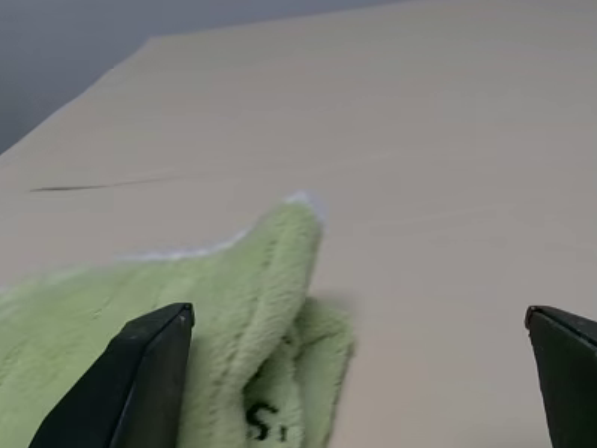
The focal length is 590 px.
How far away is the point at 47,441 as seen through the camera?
0.076 m

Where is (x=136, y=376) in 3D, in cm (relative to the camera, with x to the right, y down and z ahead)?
(-2.4, 2.3, 8.8)

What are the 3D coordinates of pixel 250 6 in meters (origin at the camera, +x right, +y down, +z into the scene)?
(-0.067, -0.303, 0.853)

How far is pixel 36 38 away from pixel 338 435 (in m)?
1.013

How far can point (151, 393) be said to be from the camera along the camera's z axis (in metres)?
0.095

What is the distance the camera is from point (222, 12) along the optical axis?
2.859 ft

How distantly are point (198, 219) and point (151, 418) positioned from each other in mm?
215

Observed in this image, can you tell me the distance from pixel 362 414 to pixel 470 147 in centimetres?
21.4

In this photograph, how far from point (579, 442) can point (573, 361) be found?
1.3 centimetres

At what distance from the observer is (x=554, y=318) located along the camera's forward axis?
0.356 feet

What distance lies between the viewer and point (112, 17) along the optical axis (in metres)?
0.931

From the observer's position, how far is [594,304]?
7.89 inches

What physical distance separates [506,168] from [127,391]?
0.264 m

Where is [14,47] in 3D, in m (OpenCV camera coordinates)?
(-0.478, -0.296, 1.018)

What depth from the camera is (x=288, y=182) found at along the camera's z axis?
0.330 metres

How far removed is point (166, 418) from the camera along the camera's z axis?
0.339 feet

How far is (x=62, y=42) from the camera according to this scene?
0.985 m
